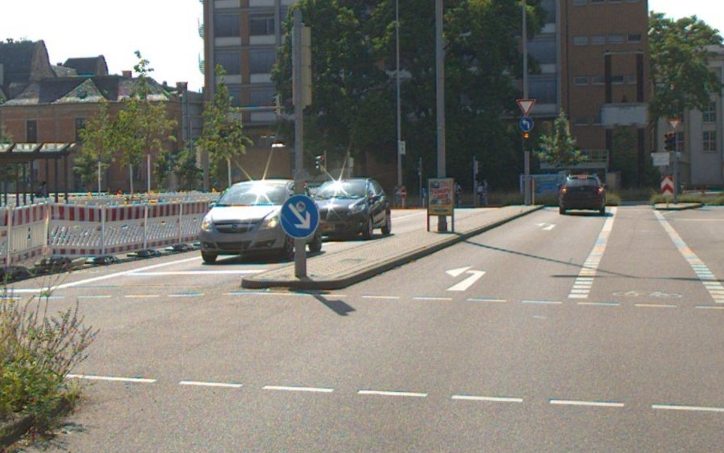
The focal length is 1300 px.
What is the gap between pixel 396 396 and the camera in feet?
30.2

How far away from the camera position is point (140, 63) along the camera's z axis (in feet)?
149

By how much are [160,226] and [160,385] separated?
62.2ft

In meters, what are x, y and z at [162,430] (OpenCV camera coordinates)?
(-1.21, 1.18, 7.87)

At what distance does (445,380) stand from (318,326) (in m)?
3.63

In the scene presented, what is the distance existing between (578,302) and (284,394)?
7524 mm

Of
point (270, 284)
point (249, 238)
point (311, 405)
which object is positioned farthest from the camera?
point (249, 238)

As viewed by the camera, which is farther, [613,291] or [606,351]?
[613,291]

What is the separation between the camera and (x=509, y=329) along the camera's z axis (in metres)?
13.3

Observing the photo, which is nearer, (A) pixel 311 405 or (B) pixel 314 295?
(A) pixel 311 405

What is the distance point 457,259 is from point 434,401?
48.9 feet

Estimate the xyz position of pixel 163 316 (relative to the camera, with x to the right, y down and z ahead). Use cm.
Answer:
(-221, 96, 1437)

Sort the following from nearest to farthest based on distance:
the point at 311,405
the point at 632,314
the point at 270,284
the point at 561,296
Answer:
the point at 311,405 → the point at 632,314 → the point at 561,296 → the point at 270,284

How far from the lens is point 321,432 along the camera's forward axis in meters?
7.86

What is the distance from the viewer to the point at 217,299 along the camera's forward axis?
1619 centimetres

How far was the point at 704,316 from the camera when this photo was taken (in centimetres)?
1458

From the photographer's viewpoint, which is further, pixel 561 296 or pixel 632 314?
pixel 561 296

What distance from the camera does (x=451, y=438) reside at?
7.85m

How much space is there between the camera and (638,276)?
64.9 ft

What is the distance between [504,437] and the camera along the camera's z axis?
25.7 ft

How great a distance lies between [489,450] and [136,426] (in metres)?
2.23

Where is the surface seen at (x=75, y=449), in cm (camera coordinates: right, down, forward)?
(-162, 120, 731)

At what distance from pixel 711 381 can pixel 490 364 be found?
1.79 meters
